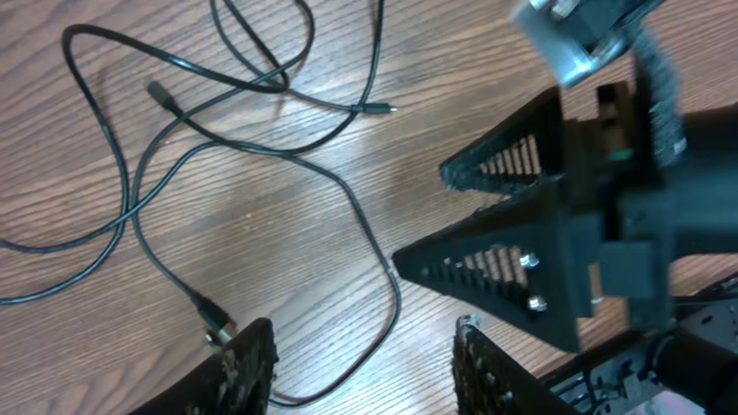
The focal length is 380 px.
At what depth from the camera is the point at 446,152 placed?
357 mm

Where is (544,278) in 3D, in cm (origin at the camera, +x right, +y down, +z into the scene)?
(6.1, 2.5, 13.0)

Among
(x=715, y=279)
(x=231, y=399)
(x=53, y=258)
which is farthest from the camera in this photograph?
(x=715, y=279)

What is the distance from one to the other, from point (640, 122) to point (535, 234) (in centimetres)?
5.6

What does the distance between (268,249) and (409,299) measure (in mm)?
143

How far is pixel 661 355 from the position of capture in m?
0.386

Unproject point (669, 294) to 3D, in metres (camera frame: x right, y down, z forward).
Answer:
(0.098, 0.028, 0.122)

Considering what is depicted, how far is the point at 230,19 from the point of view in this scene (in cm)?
30.5

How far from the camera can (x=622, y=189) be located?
0.371 ft

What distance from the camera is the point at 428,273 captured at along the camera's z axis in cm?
17.1

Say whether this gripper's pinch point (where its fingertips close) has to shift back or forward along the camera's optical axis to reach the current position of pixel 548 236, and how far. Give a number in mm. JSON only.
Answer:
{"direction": "forward", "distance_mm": 23}

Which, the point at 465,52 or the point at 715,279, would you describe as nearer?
the point at 465,52

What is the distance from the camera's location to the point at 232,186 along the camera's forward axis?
320 millimetres

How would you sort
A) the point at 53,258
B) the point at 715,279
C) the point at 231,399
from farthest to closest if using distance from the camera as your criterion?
1. the point at 715,279
2. the point at 53,258
3. the point at 231,399

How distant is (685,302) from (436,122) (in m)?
0.354

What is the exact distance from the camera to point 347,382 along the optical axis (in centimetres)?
36.2

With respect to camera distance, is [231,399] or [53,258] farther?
[53,258]

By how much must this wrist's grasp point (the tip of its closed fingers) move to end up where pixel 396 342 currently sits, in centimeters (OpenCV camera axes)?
(2.6, 9.9, 27.3)

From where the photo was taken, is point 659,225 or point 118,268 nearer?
point 659,225

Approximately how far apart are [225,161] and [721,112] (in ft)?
1.012

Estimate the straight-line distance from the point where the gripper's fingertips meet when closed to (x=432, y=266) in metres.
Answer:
0.080

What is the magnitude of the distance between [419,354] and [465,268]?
24.4cm

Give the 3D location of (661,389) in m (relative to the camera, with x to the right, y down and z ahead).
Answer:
(0.314, 0.195, 0.400)

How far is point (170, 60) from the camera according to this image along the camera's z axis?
11.75 inches

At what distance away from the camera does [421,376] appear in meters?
0.378

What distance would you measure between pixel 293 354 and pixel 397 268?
0.218 metres

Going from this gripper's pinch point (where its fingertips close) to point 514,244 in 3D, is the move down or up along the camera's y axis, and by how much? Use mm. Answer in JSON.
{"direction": "up", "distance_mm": 21}
